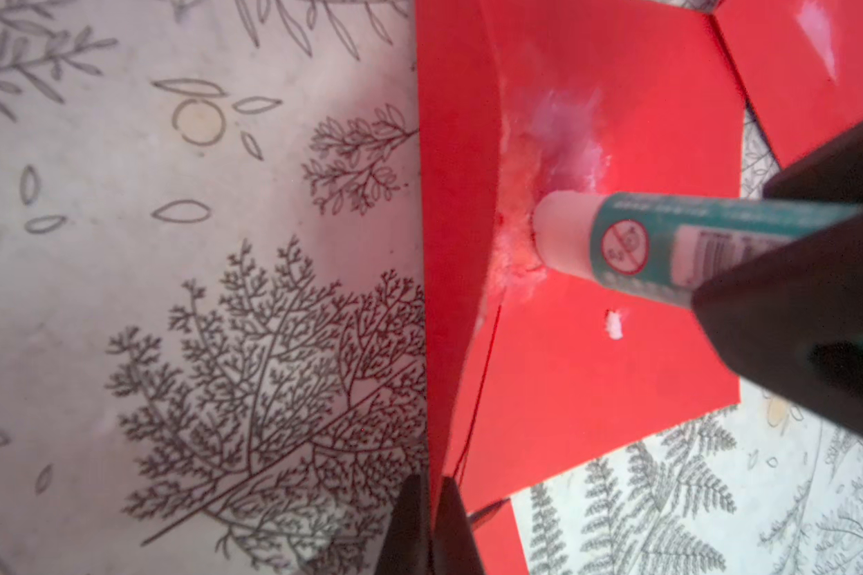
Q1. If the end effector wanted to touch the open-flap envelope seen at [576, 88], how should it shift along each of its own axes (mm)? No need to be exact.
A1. right by 31 millimetres; up by 67 millimetres; forward by 46 millimetres

